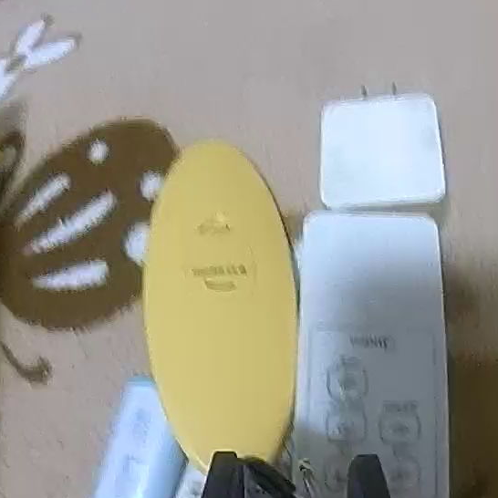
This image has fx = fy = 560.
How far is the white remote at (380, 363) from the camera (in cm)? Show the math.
Physical size ≈ 4.7 cm
Opposite edges: (297, 363), (445, 363)
Size in pixels = 445 - 297 = 148 px
Distance from the camera = focal length × physical size / size in pixels = 560 × 4.7 / 148 = 17.8 cm
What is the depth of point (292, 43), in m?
0.257
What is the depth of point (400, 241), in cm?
18.9
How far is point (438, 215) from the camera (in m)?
0.204
